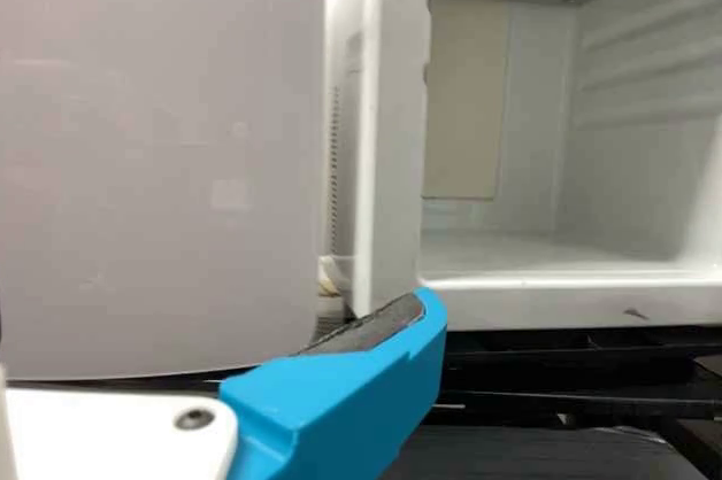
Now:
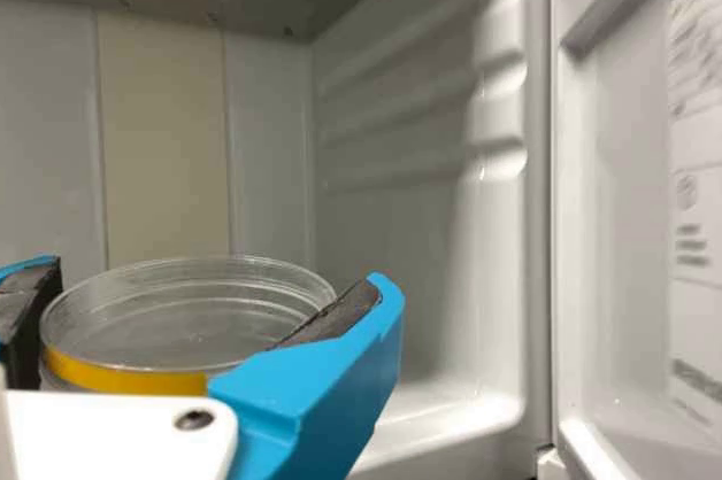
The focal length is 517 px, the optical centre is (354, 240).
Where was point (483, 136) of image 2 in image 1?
out of view
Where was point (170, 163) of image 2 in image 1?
[467, 103]
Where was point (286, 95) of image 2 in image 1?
[553, 49]
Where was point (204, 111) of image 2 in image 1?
[492, 64]
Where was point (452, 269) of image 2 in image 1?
[702, 181]
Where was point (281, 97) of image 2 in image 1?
[549, 50]
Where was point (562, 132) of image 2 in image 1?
out of view
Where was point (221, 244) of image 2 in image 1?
[494, 163]
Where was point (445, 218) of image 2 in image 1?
[700, 144]
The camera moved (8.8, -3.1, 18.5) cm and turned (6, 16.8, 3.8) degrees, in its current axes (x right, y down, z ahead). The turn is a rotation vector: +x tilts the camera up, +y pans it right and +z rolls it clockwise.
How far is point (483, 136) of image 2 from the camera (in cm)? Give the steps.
Match in image 1: out of view, so can't triangulate
Depth ≈ 27.7 cm
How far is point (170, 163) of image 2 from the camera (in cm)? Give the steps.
Match in image 1: (467, 103)
Lens distortion: small
With the camera's turn undone = (467, 103) rotated by (-6, -16.8, -3.8) degrees = (306, 160)
Shift in x = 306 - 170 = 136 px
Pixels from centre = 306 - 354 = -48 px
Depth = (focal length × move right - pixels from centre × move ahead) / shift = (517 × 8.8 - (-48) × 18.5) / 136 = (4549.6 - (-888)) / 136 = 5437.6 / 136 = 40.0 cm
